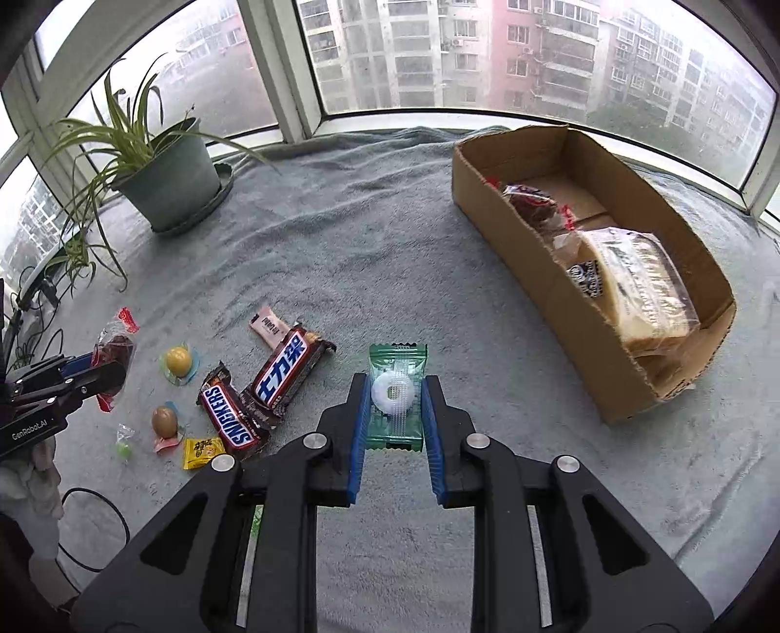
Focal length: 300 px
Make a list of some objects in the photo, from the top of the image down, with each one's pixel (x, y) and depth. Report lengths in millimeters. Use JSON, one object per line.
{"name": "cardboard box", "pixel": [601, 190], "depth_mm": 244}
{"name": "Snickers bar", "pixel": [279, 380], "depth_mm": 183}
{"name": "brown packaged egg", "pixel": [164, 419], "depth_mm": 178}
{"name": "Snickers bar", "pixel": [243, 433], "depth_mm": 170}
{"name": "yellow wrapped candy", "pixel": [197, 453], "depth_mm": 167}

